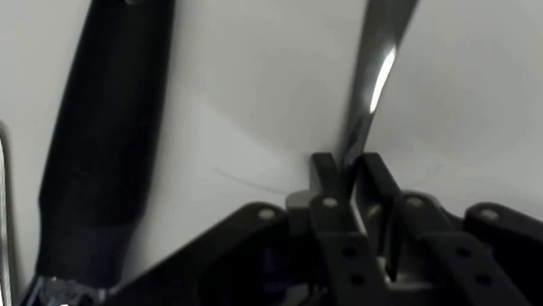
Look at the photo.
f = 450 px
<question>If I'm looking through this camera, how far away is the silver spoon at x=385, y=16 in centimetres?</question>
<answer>Approximately 16.7 centimetres.</answer>
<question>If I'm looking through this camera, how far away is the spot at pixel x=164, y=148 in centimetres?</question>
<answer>Approximately 17.3 centimetres.</answer>
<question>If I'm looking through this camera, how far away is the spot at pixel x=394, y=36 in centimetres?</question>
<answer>Approximately 16.9 centimetres.</answer>
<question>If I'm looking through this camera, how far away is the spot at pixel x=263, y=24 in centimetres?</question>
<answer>Approximately 16.6 centimetres.</answer>
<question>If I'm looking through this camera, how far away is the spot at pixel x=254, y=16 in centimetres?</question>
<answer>Approximately 16.5 centimetres.</answer>
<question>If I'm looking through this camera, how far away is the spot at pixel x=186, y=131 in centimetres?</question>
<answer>Approximately 17.2 centimetres.</answer>
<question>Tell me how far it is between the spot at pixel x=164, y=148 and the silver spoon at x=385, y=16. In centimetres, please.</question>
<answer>Approximately 9.8 centimetres.</answer>
